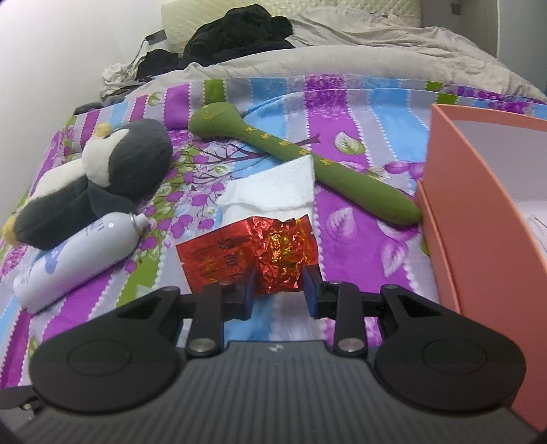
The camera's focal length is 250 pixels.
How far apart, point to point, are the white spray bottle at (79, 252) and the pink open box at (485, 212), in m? They're about 0.374 meters apart.
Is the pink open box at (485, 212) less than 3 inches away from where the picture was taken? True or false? False.
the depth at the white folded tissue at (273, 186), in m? Somewhere near 0.284 meters.
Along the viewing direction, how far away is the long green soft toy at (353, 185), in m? The depth is 0.262 meters.
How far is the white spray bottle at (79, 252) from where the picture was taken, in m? I'd say 0.229 meters.
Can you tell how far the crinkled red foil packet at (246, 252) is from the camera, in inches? It's roughly 6.1 inches from the lens.
